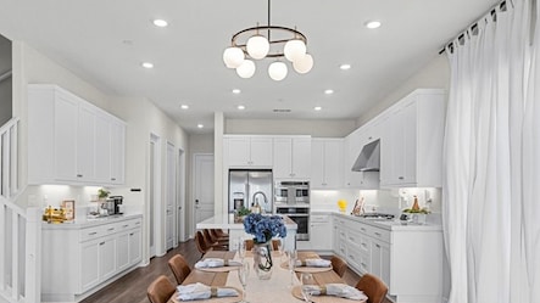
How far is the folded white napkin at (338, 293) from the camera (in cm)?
197.0
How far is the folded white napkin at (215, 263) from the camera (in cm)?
267.0
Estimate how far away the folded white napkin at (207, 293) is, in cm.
194.4
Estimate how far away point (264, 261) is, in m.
2.289
